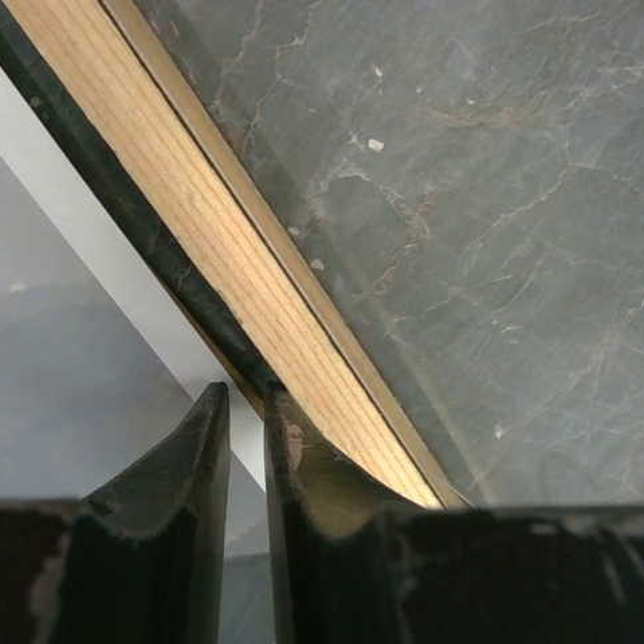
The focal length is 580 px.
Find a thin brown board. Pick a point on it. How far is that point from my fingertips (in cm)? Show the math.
Where the fingertips would meet: at (245, 396), depth: about 14.9 cm
Thin brown board: at (91, 36), depth: about 12.1 cm
Forward = object depth - fingertip depth = 12.1 - 14.9 = -2.8 cm
Right of the fingertips: about -3.2 cm
Down from the fingertips: about -7.9 cm
Total distance = sqrt(forward^2 + right^2 + down^2) = sqrt((-2.8)^2 + (-3.2)^2 + (-7.9)^2) = 9.0 cm
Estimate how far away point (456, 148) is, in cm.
13.6
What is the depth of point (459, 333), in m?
0.154
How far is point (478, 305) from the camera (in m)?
0.151
